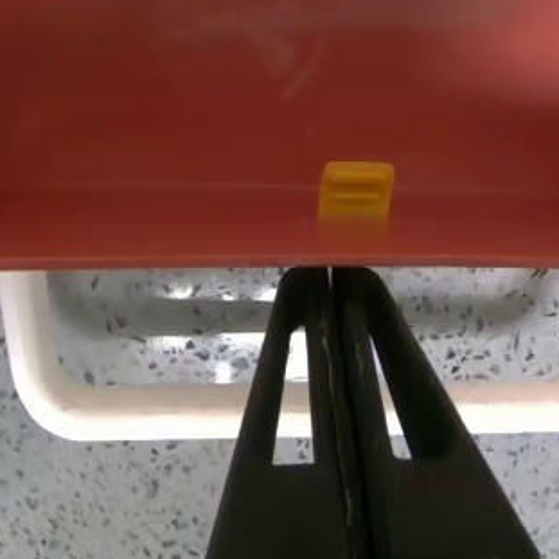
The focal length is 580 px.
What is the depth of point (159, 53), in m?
0.137
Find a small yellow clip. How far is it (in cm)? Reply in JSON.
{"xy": [354, 180], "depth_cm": 12.6}
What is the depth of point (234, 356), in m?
0.176
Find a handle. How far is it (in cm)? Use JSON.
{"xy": [126, 412], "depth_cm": 16.9}
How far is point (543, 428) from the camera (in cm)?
17.7
